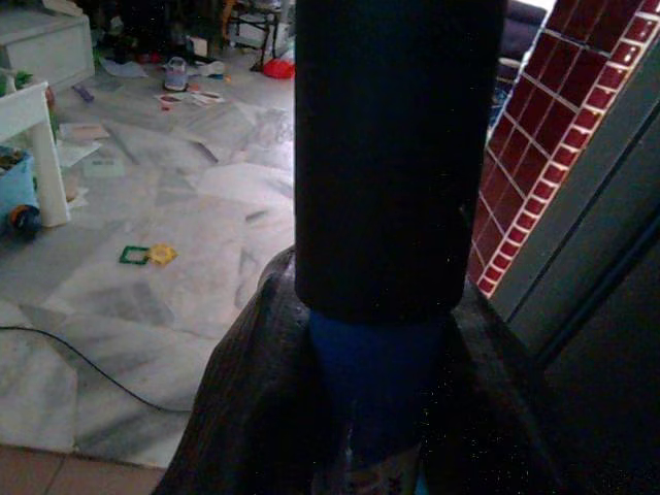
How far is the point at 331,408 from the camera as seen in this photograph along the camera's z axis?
64 millimetres

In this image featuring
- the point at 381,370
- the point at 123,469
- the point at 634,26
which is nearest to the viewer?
the point at 381,370

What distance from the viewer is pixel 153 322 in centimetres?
101.7

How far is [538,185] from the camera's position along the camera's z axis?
1.466 feet

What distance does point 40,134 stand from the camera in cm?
106.5

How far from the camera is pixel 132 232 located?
125.0cm

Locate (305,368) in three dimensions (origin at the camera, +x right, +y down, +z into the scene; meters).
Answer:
(-0.003, 0.018, 0.060)

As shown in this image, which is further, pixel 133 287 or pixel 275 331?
pixel 133 287

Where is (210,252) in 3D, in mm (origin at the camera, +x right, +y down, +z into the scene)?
(-352, 23, 1251)

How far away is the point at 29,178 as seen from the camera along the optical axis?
1.178 metres

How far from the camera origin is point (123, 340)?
962mm

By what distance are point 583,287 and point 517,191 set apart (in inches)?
5.27

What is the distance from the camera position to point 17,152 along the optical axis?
116.5 centimetres

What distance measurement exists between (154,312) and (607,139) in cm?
98.6

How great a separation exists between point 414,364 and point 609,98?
423 mm

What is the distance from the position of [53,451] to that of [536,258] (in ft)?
2.902

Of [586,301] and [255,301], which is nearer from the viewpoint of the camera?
[255,301]

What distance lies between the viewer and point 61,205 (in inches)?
46.72

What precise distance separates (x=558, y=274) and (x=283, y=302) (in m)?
0.502

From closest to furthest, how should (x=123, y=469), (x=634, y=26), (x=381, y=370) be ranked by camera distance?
(x=381, y=370) → (x=634, y=26) → (x=123, y=469)

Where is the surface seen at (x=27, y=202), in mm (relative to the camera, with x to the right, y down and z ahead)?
(-854, -119, 1188)

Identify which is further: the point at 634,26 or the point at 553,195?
the point at 553,195

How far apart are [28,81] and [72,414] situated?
0.784m
